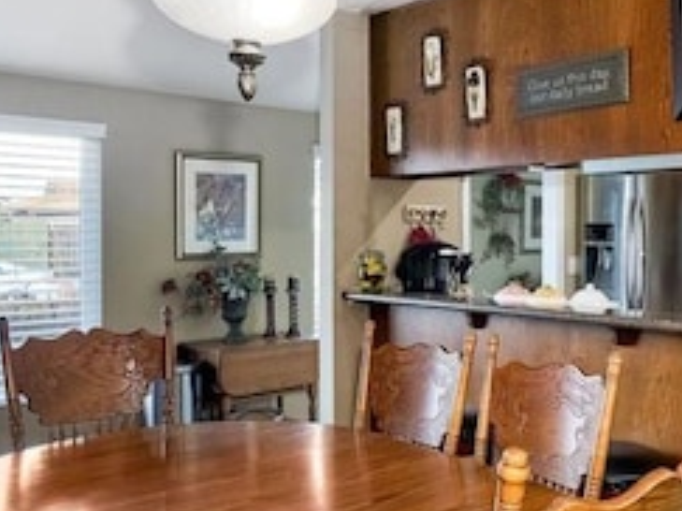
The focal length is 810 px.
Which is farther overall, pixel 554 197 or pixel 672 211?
pixel 554 197

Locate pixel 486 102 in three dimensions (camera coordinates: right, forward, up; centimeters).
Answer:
(62, 331, 64)

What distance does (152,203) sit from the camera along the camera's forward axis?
4755 mm

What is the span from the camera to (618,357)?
178cm

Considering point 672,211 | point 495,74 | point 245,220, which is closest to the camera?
point 495,74

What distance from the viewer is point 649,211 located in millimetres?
4314

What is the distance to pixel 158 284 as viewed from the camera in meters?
4.76

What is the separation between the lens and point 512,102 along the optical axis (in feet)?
10.5

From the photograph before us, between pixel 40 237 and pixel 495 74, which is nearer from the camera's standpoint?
pixel 495 74

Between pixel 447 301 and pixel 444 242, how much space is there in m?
0.76

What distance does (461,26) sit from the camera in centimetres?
344

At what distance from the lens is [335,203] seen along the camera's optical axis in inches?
151

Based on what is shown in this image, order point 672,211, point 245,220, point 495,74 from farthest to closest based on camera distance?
point 245,220 > point 672,211 > point 495,74

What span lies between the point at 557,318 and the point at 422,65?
138cm

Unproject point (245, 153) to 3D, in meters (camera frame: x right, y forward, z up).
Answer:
(-0.53, 5.03, 0.62)

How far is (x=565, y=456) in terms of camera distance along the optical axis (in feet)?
6.17

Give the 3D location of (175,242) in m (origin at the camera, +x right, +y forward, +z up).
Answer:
(-0.89, 4.82, 0.07)

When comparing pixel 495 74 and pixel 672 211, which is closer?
pixel 495 74

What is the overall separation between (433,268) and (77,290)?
1970mm

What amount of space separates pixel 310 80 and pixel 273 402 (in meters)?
1.88

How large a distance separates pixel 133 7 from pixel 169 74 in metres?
0.75

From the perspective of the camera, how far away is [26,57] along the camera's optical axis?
4.15 m

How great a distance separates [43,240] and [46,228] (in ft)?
0.20
